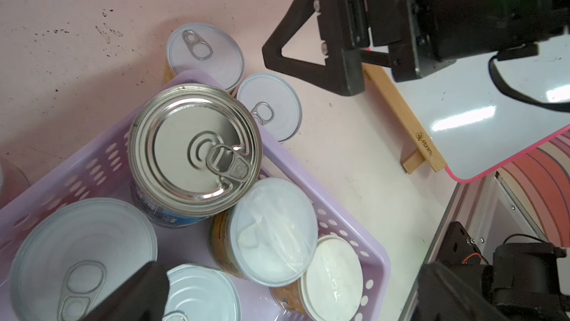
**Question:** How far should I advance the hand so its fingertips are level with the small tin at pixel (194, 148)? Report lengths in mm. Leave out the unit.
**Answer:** 89

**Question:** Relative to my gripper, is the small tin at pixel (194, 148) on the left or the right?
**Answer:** left

